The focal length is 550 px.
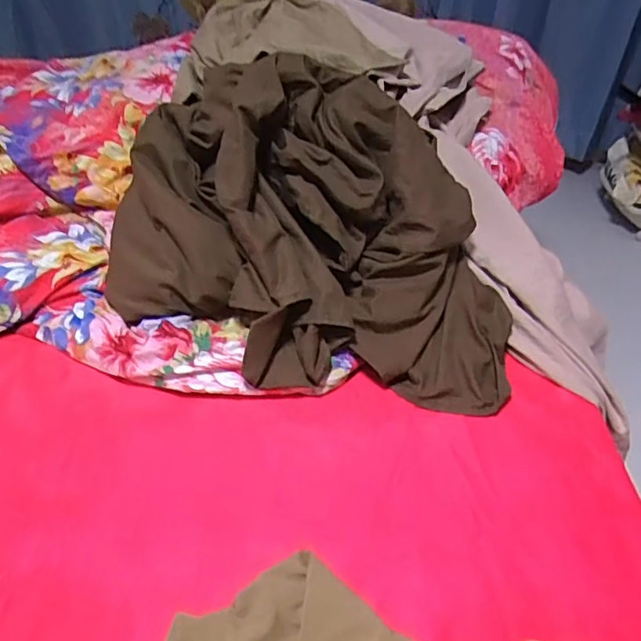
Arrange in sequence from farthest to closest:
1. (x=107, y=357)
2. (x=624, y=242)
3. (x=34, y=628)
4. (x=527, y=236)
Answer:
(x=624, y=242) → (x=527, y=236) → (x=107, y=357) → (x=34, y=628)

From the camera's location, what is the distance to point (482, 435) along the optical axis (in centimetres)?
63.8

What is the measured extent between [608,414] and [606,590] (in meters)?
0.236

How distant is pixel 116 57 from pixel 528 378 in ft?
3.032

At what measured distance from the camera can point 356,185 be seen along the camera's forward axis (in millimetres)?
711

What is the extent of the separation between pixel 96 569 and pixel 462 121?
80.0 cm

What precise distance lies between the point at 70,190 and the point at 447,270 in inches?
23.43

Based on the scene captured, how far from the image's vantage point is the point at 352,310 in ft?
2.279

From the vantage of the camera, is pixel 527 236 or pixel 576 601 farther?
pixel 527 236

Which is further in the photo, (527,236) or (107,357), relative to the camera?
(527,236)

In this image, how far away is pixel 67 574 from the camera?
0.525 metres

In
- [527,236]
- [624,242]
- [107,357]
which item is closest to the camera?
[107,357]

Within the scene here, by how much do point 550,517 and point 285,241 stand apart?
430 mm

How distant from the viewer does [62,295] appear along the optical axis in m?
0.758

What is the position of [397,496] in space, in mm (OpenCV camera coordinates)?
(82, 186, 584)

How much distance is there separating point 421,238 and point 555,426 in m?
0.276

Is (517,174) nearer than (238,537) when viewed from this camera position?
No

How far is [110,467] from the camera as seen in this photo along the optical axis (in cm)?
59.2

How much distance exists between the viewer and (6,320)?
73.2cm

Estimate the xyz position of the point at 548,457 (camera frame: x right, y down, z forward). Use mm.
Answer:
(260, 156, 631)

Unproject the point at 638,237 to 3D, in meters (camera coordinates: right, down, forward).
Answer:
(1.030, -0.268, 1.790)

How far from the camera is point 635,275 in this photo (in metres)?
1.848

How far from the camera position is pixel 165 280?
0.692m
